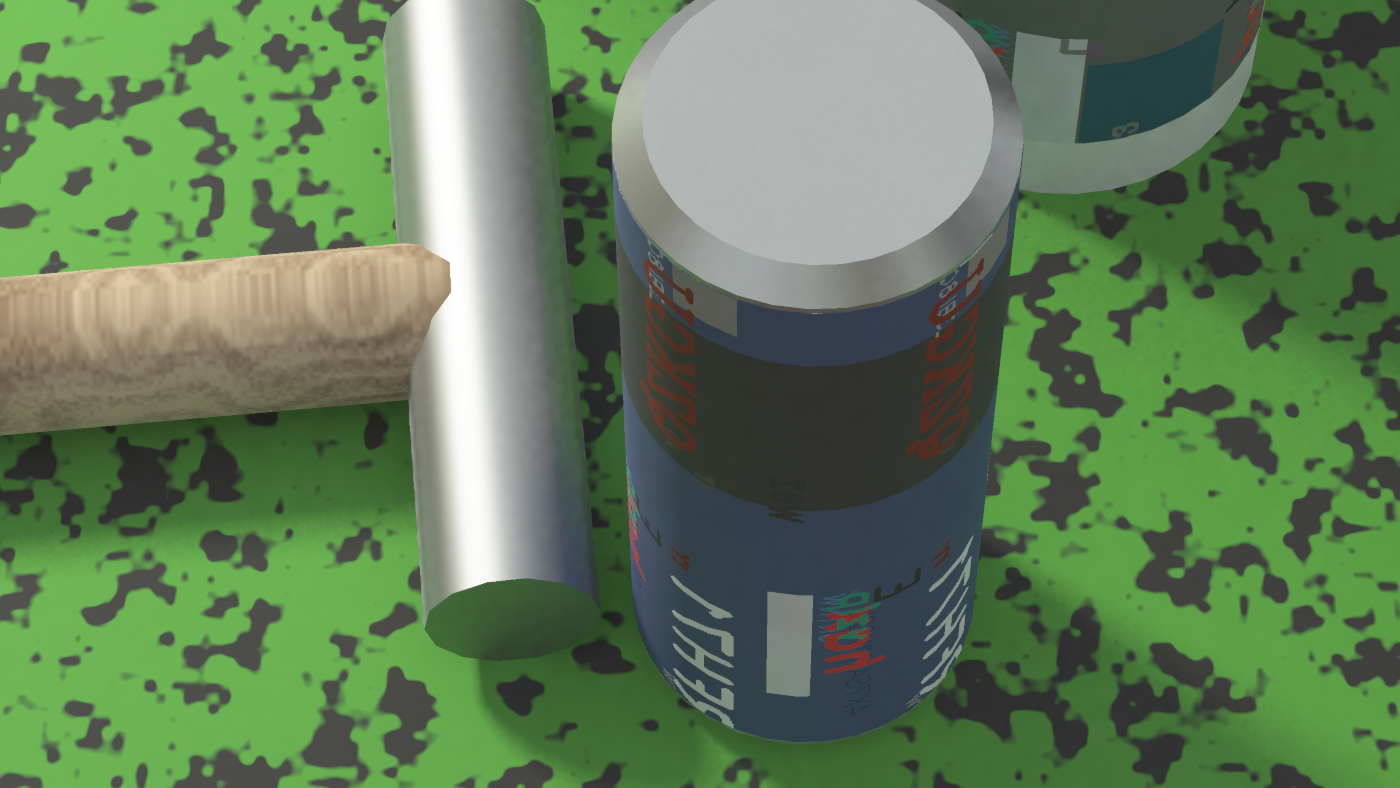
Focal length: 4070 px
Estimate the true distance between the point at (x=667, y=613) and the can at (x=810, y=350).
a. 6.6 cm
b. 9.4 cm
b.
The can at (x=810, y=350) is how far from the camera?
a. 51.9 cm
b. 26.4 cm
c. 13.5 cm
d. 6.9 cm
a.
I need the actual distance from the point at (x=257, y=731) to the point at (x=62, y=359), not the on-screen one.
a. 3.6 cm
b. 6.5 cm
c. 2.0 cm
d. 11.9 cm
b.
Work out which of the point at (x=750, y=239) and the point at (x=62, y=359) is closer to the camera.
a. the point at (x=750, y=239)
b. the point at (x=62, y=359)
a.
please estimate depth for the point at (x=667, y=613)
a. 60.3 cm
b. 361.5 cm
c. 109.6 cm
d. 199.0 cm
a.
